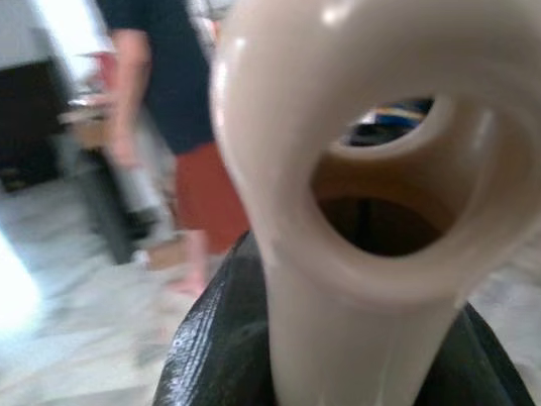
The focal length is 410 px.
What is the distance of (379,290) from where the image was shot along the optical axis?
0.051 meters

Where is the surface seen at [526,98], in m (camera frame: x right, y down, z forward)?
(0.030, -0.012, 0.048)

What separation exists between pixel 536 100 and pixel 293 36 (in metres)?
0.030

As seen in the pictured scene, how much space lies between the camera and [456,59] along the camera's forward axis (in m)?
0.047

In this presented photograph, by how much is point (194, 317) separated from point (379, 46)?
0.158 feet

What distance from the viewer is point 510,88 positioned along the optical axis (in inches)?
1.87

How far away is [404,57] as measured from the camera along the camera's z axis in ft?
0.158

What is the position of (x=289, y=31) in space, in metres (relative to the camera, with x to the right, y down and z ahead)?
(0.002, -0.021, 0.050)

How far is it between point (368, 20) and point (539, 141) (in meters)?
0.026

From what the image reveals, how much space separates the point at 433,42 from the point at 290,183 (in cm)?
2.4

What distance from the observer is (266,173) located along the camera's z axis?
0.054 metres

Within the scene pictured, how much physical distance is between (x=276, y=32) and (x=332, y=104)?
0.037 feet

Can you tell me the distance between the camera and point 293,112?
51 millimetres

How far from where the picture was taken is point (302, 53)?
4.9 cm

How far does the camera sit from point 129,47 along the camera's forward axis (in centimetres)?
99.7

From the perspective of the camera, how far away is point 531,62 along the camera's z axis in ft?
0.151

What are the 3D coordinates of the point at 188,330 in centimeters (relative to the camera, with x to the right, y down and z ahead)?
(-1.2, 1.9, 6.2)
